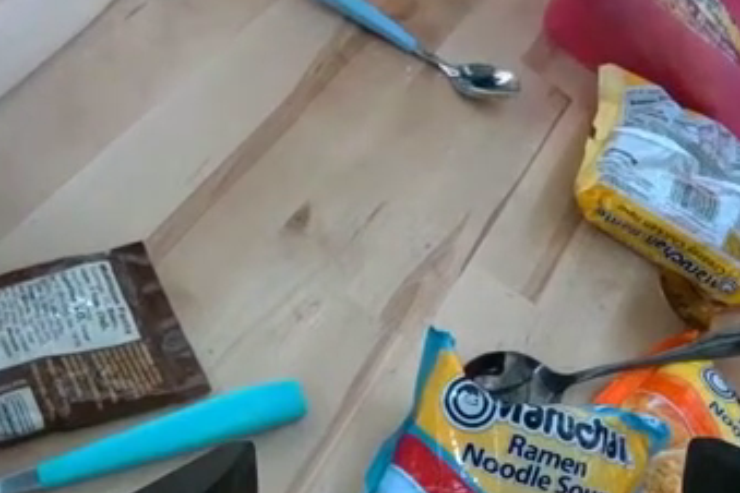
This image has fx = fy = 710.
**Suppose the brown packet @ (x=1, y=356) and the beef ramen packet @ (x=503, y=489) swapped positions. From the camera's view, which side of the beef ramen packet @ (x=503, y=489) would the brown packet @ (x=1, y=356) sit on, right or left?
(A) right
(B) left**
(A) right

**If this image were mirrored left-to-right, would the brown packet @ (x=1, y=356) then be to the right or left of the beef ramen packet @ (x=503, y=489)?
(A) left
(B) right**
(B) right

